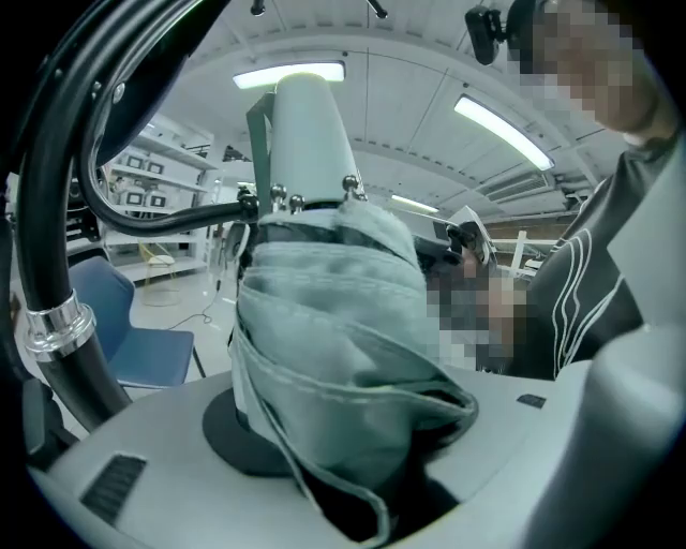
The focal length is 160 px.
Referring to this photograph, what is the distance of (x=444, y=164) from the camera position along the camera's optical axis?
221.8cm

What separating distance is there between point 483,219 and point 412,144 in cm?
277.5

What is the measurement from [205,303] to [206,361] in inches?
39.57

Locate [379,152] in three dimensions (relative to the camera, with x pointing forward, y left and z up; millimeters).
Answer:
(2384, -672, 2156)

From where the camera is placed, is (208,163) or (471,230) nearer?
(471,230)

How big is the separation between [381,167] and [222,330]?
151.85 inches

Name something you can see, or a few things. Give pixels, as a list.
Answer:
- handle (306, 130)

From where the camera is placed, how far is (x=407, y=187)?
11.609 ft

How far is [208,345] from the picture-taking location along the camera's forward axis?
1.095 metres

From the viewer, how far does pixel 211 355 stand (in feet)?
3.342

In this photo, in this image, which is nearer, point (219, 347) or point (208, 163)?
point (219, 347)

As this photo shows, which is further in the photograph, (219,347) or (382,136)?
(382,136)

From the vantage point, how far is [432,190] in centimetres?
323.3

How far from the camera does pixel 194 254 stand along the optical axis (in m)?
2.465

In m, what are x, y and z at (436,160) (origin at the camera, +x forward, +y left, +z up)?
(2.197, -1.643, 2.000)

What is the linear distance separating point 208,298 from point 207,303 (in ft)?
0.517

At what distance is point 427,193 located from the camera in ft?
11.520

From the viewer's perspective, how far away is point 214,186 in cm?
228.0
